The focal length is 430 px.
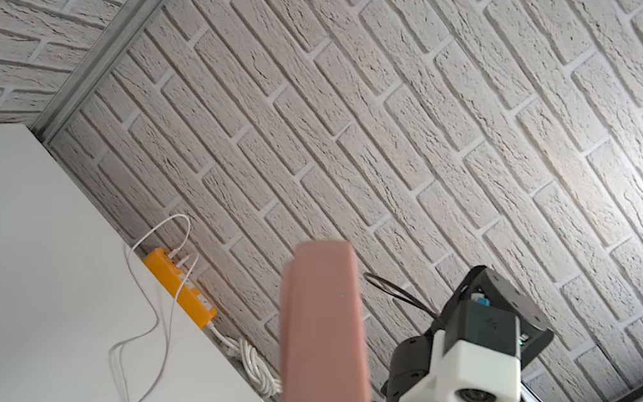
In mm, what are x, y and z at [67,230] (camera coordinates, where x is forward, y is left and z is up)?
(638, 377, -44)

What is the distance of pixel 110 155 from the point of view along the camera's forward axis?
774 mm

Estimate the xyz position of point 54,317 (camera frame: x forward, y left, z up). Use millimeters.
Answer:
(527, 333, -138)

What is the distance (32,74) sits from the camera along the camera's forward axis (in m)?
0.646

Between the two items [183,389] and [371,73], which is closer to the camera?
[183,389]

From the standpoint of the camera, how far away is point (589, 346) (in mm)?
709

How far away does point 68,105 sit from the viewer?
0.740m

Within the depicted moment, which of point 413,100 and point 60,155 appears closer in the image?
point 413,100

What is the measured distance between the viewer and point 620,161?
0.648m

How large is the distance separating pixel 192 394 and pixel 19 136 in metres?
0.467

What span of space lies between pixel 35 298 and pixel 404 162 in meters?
0.546

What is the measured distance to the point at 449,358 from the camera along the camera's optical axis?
210 millimetres

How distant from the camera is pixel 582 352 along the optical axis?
71.4 cm

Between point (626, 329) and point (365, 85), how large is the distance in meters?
0.580

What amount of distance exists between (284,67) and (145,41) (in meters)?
0.235

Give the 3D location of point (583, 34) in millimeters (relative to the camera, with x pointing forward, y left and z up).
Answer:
(626, -376, 220)

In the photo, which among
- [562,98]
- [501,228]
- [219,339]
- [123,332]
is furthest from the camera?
[219,339]

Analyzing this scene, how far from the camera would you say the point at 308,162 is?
72.4 cm

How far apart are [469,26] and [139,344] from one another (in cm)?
64.6

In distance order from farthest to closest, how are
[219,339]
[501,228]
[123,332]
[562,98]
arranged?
[219,339], [501,228], [562,98], [123,332]

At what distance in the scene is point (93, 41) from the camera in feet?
2.274

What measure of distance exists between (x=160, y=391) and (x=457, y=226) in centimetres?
51.0

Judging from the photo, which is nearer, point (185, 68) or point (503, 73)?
point (503, 73)
